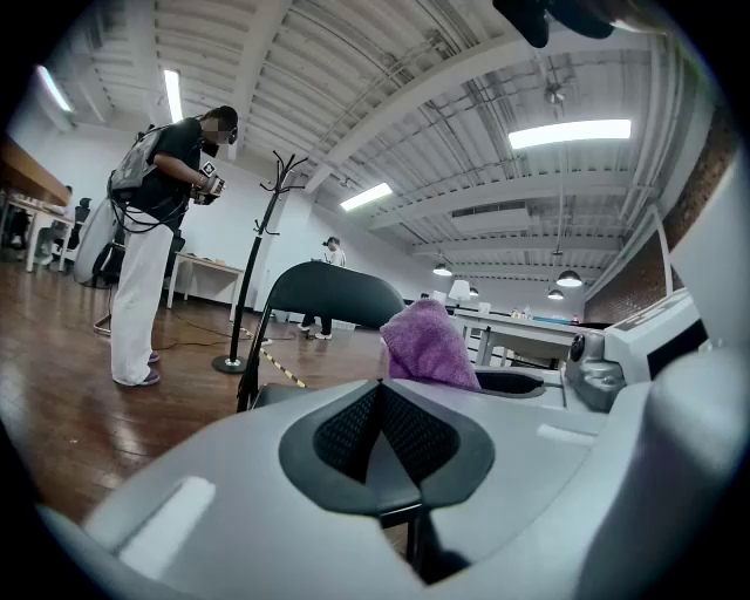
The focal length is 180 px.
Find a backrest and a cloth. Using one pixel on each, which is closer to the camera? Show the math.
Backrest: pixel (328, 293), depth ≈ 51.9 cm
Cloth: pixel (428, 346), depth ≈ 12.0 cm
Compare the depths: 12.0 < 51.9
Answer: cloth
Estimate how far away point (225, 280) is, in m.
2.554
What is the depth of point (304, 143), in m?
2.146
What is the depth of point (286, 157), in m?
2.465
